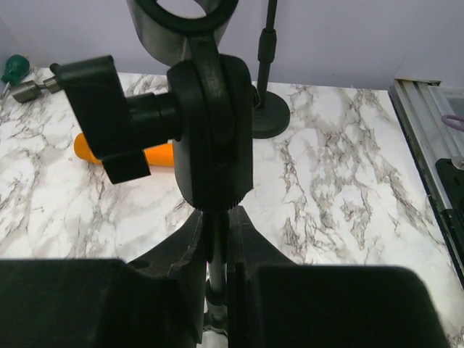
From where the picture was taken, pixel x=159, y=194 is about four hundred millimetres away.
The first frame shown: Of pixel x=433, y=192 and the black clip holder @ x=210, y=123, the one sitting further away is pixel x=433, y=192.
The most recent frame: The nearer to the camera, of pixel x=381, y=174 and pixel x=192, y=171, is pixel x=192, y=171.
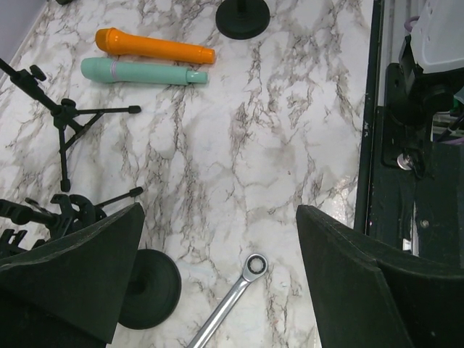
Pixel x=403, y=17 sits five hundred forty-five millimetres from the camera.
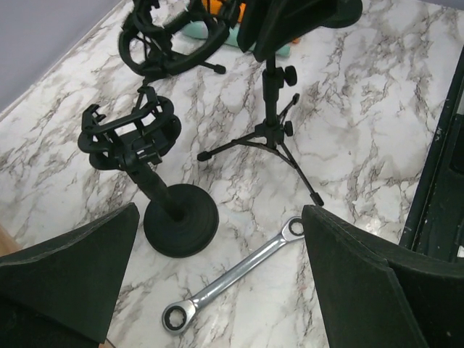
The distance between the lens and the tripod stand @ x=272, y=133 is three hundred eighty-four millimetres.
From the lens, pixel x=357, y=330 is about eighty-six millimetres away.
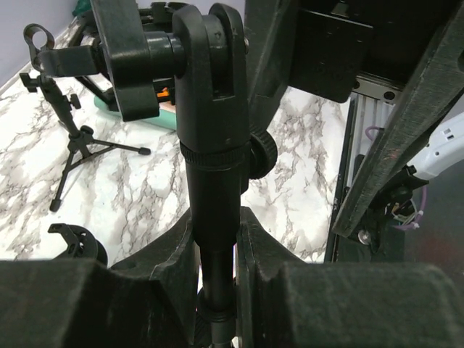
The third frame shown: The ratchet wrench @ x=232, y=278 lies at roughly three hundred seventy-six millimetres from the camera.
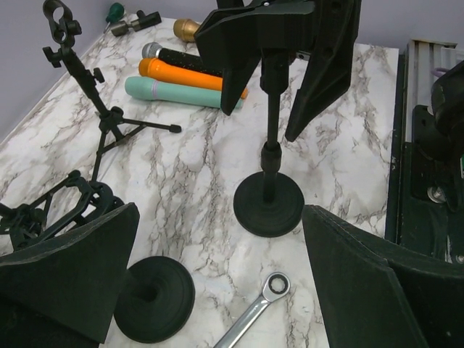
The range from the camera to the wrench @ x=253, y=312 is three hundred sixty-six millimetres.
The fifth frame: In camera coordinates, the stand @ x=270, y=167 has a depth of three hundred forty-three millimetres.
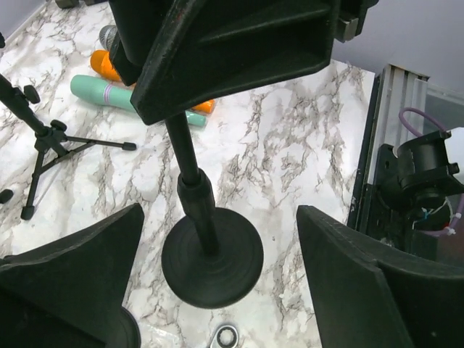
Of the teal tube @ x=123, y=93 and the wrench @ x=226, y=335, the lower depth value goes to the wrench.
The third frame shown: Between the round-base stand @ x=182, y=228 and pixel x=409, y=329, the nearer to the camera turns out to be pixel x=409, y=329.
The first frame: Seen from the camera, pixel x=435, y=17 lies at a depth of four hundred sixty-nine millimetres.
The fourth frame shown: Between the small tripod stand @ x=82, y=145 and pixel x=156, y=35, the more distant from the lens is the small tripod stand @ x=82, y=145.
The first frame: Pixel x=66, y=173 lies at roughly four hundred seventeen millimetres from the camera.
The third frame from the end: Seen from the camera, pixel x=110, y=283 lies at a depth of thirty-seven millimetres.
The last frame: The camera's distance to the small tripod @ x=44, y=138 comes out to three hundred ninety-five millimetres.
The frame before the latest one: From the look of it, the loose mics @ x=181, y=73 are five hundred eighty-one millimetres from the camera.
